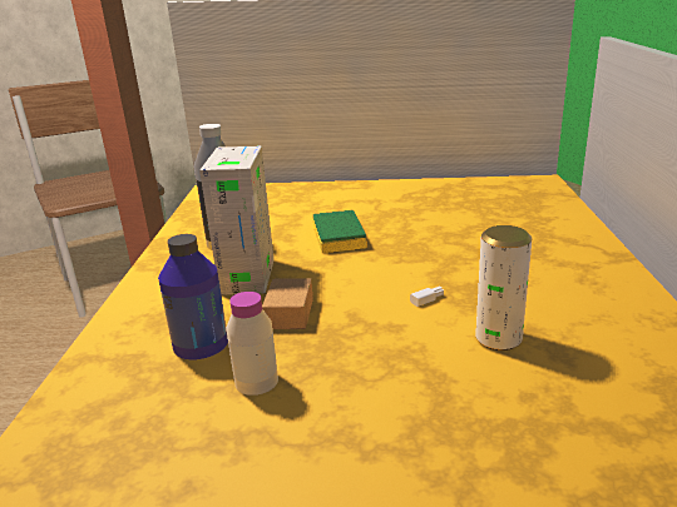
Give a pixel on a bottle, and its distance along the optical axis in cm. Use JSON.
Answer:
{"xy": [192, 301], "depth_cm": 65.0}

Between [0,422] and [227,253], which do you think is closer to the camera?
[227,253]

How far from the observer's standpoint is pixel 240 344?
0.593 m

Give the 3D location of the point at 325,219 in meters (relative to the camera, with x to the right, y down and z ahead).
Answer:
(-0.021, -0.055, 0.970)

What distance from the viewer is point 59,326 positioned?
244.2 centimetres

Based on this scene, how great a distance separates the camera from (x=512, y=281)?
617mm

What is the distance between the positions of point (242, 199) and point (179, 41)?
0.562m

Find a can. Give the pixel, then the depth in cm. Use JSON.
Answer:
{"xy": [503, 287], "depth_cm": 62.1}

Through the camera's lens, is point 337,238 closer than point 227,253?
No

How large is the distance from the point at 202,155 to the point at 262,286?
8.83 inches

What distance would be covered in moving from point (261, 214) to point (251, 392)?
0.881ft

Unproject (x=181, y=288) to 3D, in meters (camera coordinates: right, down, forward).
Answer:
(-0.164, 0.037, 0.643)

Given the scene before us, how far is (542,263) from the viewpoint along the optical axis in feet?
2.772

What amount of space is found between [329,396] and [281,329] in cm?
14.2

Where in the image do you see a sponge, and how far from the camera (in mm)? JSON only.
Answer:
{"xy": [339, 232], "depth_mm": 921}

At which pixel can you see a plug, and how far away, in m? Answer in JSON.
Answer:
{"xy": [425, 296], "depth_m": 0.755}

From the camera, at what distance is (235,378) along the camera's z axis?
0.623 meters

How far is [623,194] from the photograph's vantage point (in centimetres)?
100.9

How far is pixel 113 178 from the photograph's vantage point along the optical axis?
213.7cm

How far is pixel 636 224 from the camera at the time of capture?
37.91 inches
